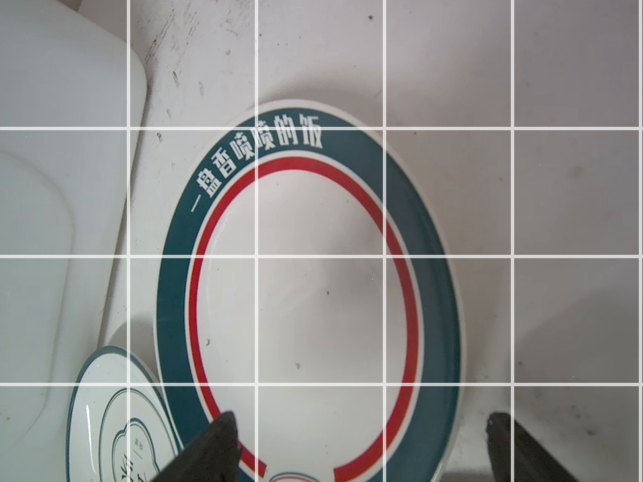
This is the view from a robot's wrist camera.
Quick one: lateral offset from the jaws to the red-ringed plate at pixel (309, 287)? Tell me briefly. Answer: Roughly 1 inch left.
